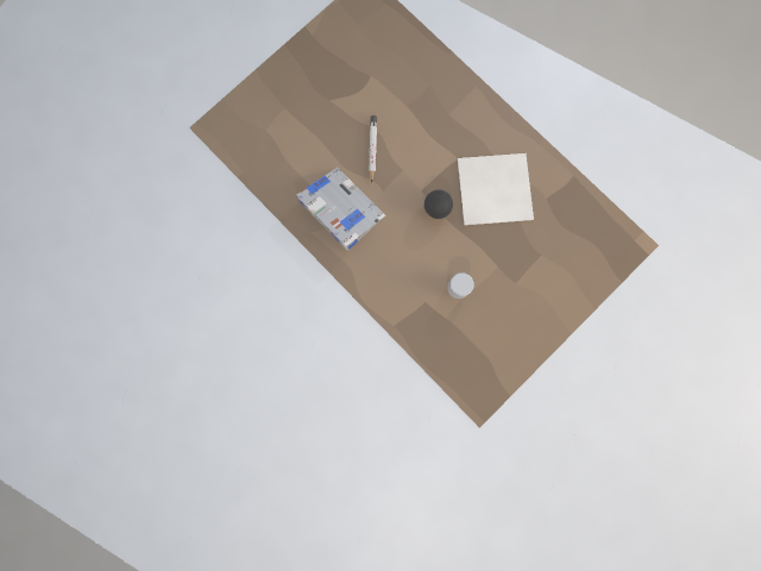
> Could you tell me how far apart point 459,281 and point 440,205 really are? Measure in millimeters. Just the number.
112
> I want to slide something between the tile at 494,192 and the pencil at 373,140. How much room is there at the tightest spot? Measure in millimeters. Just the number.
125
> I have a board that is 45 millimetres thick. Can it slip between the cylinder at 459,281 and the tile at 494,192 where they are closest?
Yes.
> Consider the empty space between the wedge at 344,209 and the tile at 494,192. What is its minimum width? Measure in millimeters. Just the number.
116
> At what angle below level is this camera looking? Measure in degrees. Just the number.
82
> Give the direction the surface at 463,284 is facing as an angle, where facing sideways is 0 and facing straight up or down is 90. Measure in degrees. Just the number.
90
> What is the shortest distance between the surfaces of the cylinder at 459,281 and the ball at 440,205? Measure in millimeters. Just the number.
86
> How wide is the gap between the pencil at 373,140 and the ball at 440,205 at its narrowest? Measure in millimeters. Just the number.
86
